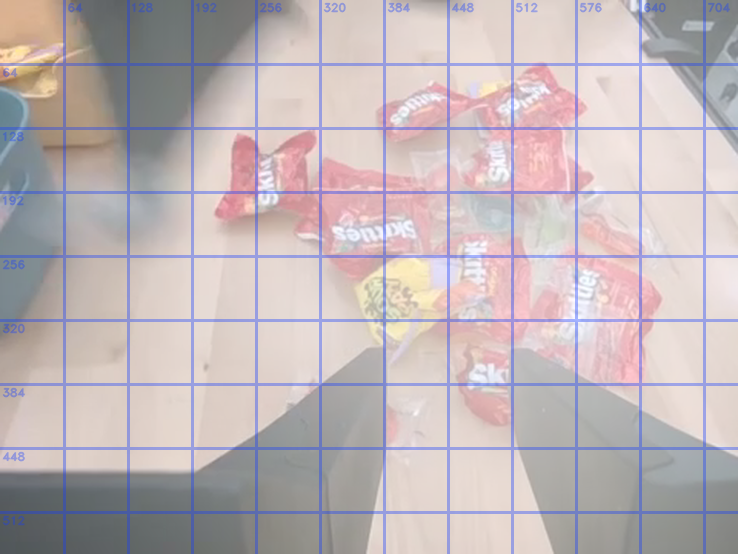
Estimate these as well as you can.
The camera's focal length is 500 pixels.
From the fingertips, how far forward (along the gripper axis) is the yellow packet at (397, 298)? 164 mm
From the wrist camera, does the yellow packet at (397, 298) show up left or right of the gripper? left
